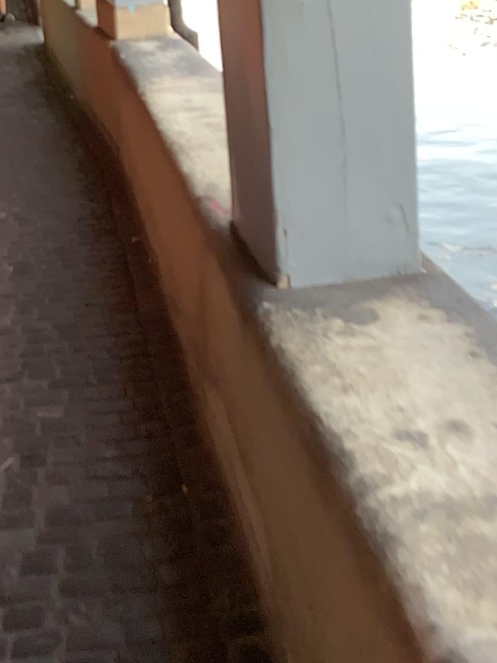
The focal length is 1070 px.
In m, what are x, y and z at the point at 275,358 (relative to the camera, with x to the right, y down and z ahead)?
(0.05, 0.05, 1.88)

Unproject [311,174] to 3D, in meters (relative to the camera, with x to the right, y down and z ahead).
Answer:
(0.12, -0.30, 2.08)

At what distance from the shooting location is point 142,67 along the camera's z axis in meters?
4.68

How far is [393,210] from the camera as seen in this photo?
2159 millimetres

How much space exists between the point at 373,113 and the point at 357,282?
339 millimetres

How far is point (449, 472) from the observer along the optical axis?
1497 millimetres

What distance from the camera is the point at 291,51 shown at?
198 cm

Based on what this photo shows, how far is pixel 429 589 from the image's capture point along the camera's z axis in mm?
1272

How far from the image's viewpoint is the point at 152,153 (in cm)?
375

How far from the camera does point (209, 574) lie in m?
2.38

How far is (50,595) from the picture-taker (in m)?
2.32

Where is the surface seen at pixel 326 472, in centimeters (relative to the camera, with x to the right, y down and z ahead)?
(11, 20, 157)

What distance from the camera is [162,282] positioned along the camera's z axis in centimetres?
330
